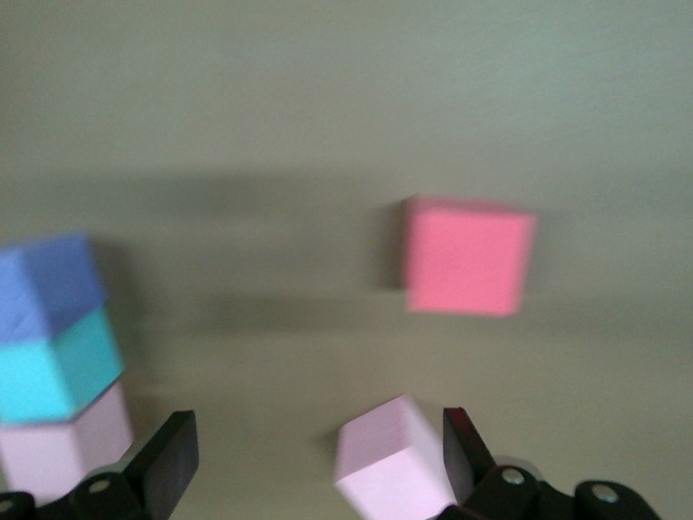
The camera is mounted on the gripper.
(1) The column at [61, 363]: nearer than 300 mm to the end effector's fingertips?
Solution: Yes.
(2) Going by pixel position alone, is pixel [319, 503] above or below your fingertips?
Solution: Below.
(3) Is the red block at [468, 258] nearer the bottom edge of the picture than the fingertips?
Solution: No.
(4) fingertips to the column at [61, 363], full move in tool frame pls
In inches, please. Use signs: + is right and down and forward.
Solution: (-7, +1, +5)
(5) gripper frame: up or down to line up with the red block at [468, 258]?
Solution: up
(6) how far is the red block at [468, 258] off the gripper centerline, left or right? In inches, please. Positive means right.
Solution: +3
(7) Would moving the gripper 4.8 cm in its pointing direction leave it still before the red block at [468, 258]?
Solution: Yes.
